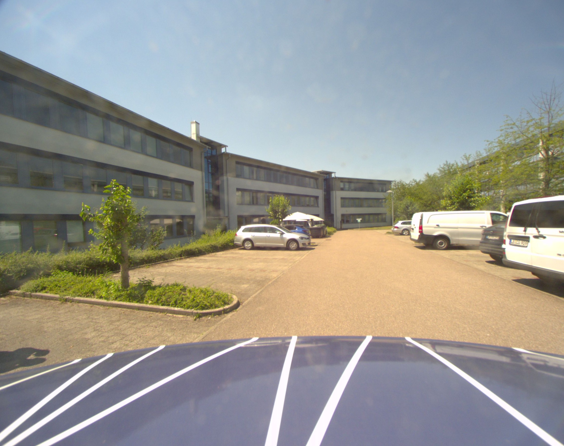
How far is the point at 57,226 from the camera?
12.5 meters

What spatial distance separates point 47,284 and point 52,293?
0.63 metres

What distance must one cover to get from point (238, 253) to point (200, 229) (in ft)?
37.7

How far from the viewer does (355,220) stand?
43.7 meters

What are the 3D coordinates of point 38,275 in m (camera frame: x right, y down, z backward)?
(-5.82, 1.25, -5.64)

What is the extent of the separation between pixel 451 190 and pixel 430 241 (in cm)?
462

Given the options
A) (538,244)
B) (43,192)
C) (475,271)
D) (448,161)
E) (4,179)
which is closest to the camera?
(538,244)

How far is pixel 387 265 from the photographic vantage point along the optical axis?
25.7 feet

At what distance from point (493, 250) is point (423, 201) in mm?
25867

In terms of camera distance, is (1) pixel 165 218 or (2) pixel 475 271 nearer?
(2) pixel 475 271

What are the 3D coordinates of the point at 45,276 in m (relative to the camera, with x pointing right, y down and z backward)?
(-5.75, 1.31, -5.74)

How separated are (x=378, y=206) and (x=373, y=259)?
40.7m

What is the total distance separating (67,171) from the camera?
13.0 metres

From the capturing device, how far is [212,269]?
325 inches

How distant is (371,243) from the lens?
50.8ft

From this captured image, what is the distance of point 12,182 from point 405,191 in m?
36.0

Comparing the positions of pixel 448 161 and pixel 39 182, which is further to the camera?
pixel 448 161

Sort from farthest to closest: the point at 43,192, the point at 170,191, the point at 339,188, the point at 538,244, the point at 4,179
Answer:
1. the point at 339,188
2. the point at 170,191
3. the point at 43,192
4. the point at 4,179
5. the point at 538,244

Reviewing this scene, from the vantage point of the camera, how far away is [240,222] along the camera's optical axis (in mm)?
30384

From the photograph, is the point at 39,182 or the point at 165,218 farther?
the point at 165,218

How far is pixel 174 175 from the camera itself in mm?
19606

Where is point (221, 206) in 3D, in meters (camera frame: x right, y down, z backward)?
(-6.85, -1.93, -26.02)

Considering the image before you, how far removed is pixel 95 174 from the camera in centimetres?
1432
